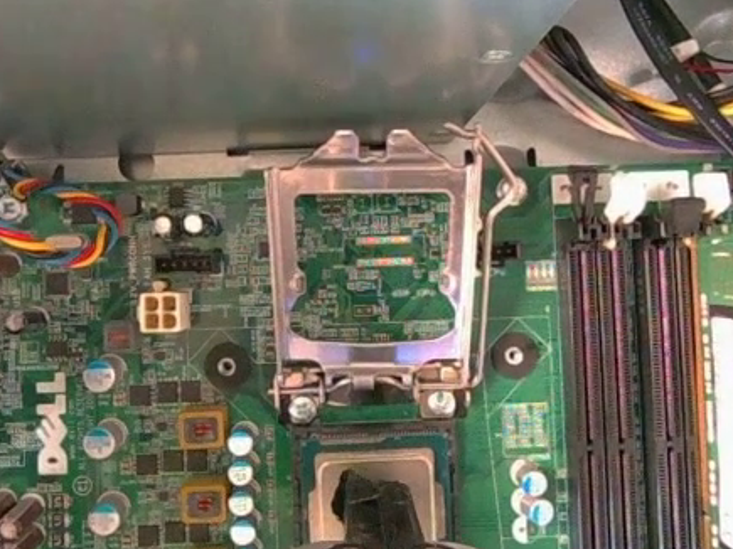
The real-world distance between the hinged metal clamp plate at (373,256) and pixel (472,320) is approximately 3 centimetres.
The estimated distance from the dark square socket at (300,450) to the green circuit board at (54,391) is 7 centimetres.
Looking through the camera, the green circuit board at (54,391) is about 17 centimetres away.
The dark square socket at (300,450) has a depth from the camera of 17 centimetres.
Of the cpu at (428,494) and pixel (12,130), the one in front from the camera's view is pixel (12,130).
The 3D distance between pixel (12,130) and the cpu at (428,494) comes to 13 centimetres.
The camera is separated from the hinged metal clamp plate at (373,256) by 18 centimetres.
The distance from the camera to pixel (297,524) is 17 centimetres.
